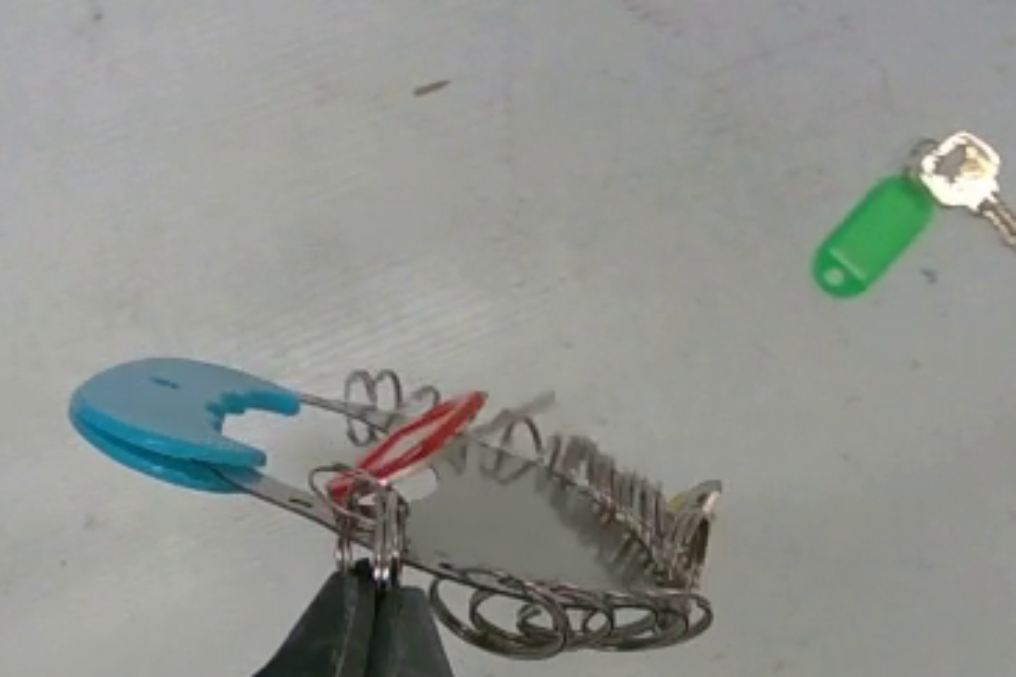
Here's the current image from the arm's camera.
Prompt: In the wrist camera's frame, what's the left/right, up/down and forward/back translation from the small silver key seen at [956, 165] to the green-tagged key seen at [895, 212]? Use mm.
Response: left by 21, down by 16 and forward by 0

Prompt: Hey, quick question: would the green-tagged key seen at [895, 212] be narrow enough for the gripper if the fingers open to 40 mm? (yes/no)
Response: yes

